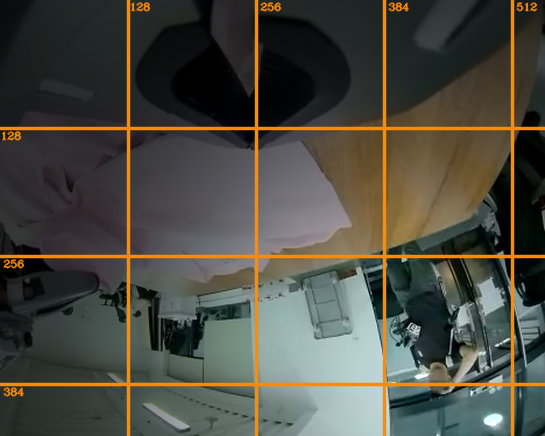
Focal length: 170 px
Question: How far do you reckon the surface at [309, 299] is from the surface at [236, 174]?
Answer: approx 3.24 meters

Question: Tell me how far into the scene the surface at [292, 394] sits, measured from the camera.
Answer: Somewhere near 2.25 meters.

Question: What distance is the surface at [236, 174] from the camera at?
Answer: Estimated at 0.18 meters.

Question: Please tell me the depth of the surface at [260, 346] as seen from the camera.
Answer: Roughly 3.01 meters from the viewpoint.

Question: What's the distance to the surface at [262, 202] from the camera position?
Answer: Around 0.21 meters.

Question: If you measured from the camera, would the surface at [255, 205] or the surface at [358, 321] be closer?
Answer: The surface at [255, 205] is nearer.

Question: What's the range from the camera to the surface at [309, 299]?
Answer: 2.96 meters.

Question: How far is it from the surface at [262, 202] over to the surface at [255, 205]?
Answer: My estimate is 0.01 meters.

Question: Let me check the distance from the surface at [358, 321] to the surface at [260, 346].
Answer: Around 1.96 meters, point to point.

